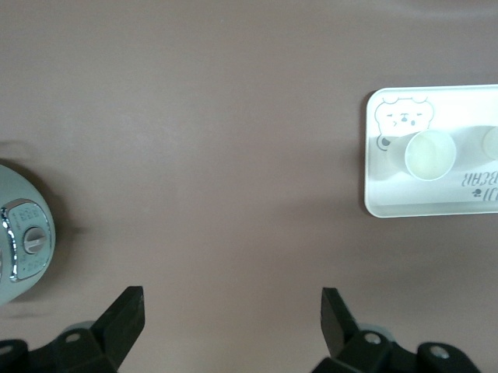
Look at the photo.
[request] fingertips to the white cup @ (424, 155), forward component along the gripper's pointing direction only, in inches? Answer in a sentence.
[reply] I'd say 11.6 inches.
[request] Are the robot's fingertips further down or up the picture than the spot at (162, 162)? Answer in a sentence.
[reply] In the picture, the robot's fingertips appear further down.
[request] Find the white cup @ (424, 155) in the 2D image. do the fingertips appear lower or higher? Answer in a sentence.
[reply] In the 2D image, the fingertips appear lower than the white cup @ (424, 155).
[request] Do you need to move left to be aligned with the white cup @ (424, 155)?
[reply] No
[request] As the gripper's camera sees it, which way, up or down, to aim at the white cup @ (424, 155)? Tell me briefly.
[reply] Should be up.
